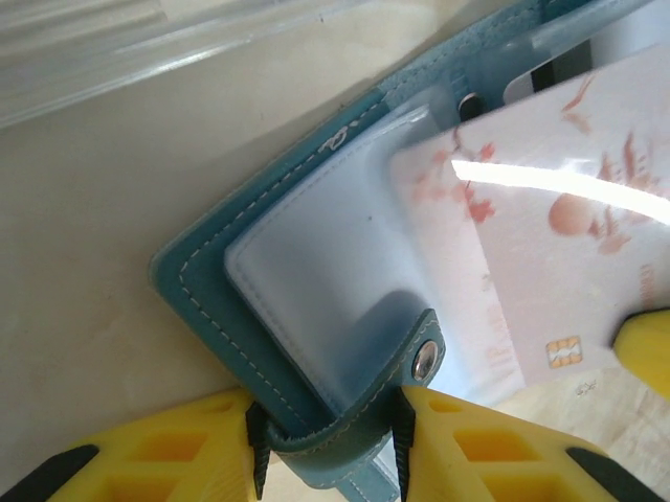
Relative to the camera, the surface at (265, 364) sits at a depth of 76 millimetres.
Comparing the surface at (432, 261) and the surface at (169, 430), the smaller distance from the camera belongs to the surface at (169, 430).
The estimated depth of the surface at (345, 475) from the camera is 86 millimetres.
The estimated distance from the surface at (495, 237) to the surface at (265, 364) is 57 millimetres.
